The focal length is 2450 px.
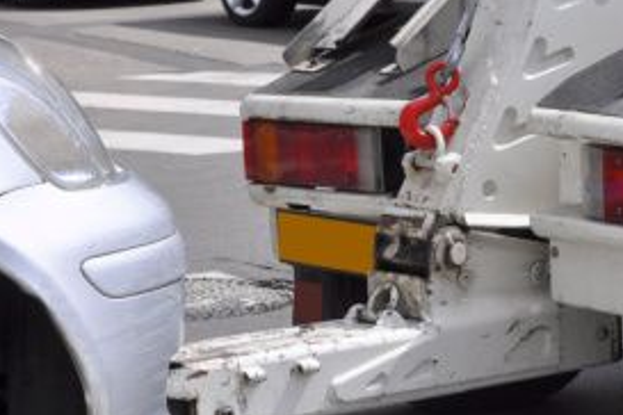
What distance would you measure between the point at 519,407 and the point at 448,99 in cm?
149

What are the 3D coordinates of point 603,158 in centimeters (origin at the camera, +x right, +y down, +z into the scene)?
(66, -11, 554)

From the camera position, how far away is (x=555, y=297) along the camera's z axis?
226 inches

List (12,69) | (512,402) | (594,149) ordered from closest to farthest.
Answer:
(12,69) → (594,149) → (512,402)

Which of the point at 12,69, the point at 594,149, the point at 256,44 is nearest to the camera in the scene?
the point at 12,69

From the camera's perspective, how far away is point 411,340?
18.5 feet

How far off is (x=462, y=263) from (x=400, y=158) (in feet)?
1.58

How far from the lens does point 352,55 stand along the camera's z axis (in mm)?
6470

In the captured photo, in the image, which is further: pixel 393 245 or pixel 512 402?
pixel 512 402

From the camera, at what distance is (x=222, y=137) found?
12776mm

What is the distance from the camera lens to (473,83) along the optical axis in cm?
584

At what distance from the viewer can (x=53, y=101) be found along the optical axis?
4.63 m

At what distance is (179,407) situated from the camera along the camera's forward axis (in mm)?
5268

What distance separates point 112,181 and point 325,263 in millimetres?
1751

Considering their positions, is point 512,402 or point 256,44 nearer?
point 512,402

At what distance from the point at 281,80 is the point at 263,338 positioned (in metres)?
1.10

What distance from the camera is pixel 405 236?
5.84 metres

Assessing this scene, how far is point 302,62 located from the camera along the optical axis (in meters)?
6.52

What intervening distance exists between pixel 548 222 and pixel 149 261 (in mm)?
1363

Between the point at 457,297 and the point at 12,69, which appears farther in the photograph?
the point at 457,297

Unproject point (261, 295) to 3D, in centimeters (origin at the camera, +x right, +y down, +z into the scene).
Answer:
(-18, 31, 868)

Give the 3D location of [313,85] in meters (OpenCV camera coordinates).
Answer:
(0.01, -0.32, 6.38)

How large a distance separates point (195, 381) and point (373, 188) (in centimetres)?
106
